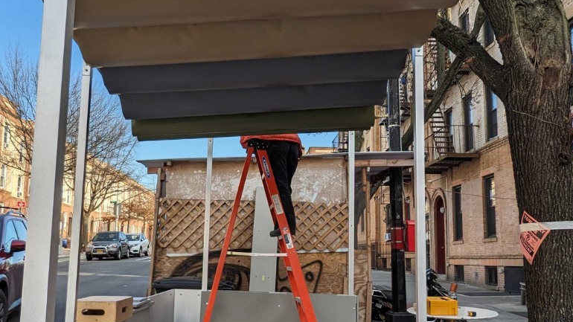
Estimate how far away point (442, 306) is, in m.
5.273
